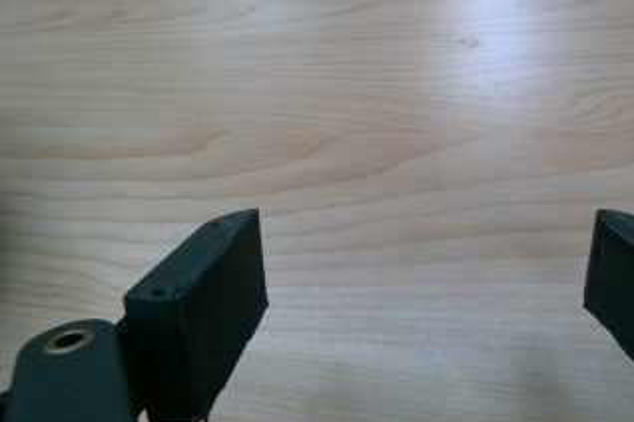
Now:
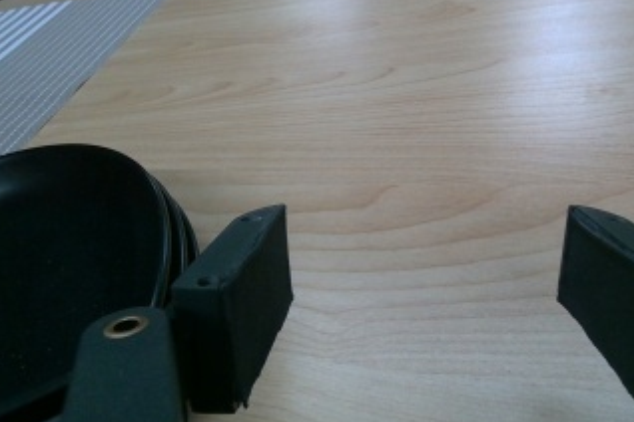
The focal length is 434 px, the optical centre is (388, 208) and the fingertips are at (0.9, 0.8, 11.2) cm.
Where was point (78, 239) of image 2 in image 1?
out of view
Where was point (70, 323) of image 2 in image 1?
out of view
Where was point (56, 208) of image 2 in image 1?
out of view
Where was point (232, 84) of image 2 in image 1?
[72, 14]
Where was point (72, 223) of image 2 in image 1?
out of view
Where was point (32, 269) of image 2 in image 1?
out of view
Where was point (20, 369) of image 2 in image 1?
out of view
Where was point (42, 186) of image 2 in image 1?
out of view
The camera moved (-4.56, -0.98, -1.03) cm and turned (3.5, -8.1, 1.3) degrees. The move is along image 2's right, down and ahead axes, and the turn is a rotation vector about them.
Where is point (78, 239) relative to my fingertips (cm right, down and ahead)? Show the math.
Match in image 1: out of view, so can't triangulate
Depth by eye ≈ 19.2 cm
Right of the camera ≈ -13.9 cm
Down from the camera ≈ 1.4 cm
From the fingertips = (right, down, depth) - fingertips = (-13.9, 1.4, 19.2) - (0.9, 0.8, 11.2) = (-14.8, 0.6, 8.0) cm
Between the fingers? no
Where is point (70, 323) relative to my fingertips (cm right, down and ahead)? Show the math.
Match in image 1: out of view, so can't triangulate
Depth by eye ≈ 17.7 cm
Right of the camera ≈ -13.1 cm
Down from the camera ≈ 4.8 cm
From the fingertips = (right, down, depth) - fingertips = (-13.1, 4.8, 17.7) - (0.9, 0.8, 11.2) = (-14.0, 4.0, 6.5) cm
Between the fingers? no
